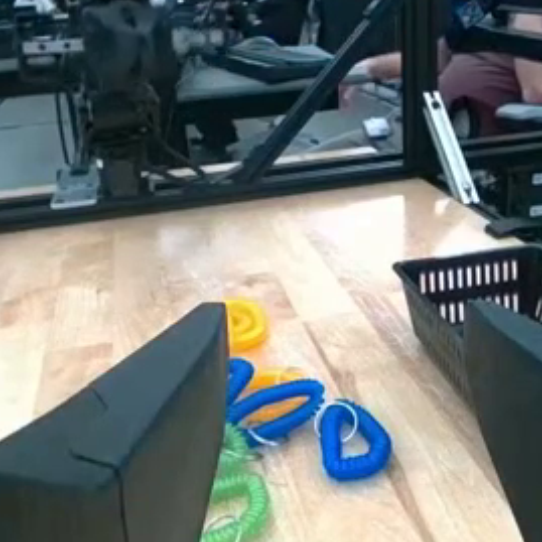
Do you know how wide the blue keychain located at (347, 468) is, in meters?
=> 0.035 m
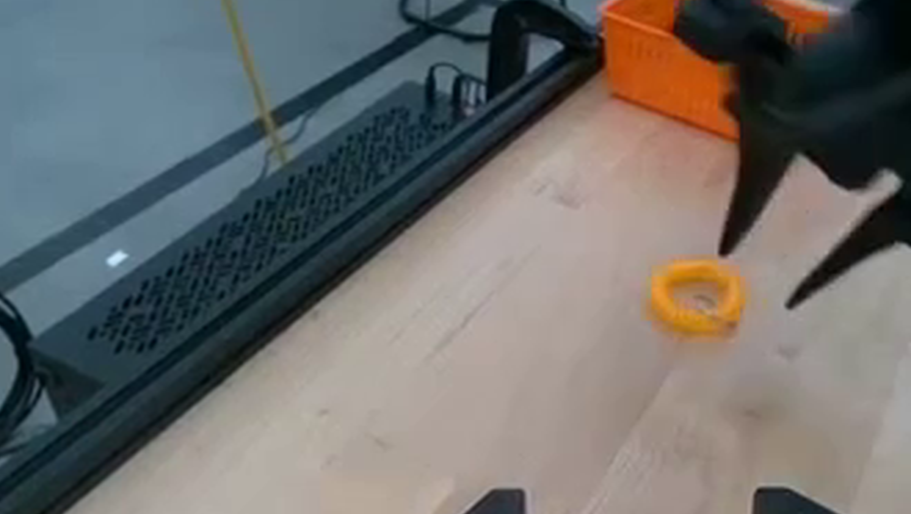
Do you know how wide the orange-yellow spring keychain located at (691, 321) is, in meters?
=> 0.046 m
